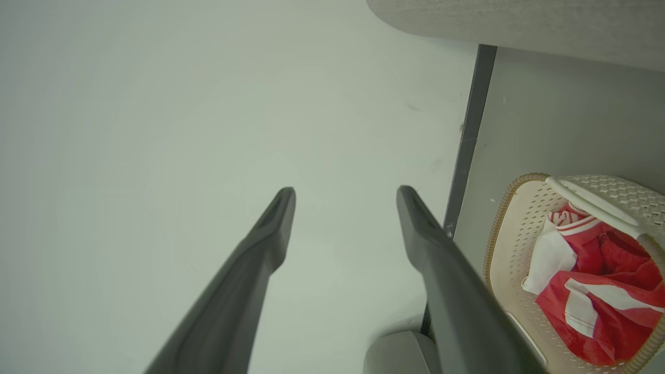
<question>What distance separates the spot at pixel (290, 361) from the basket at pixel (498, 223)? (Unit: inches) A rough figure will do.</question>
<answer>Roughly 43 in.</answer>
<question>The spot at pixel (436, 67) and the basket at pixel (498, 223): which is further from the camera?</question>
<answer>The spot at pixel (436, 67).</answer>
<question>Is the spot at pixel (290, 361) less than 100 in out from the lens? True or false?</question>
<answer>True.</answer>
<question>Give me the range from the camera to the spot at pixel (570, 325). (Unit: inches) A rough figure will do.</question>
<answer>Roughly 14 in.</answer>
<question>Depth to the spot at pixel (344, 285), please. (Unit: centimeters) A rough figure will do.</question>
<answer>Roughly 88 cm.</answer>
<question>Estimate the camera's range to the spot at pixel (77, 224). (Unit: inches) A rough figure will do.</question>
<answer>Roughly 22 in.</answer>
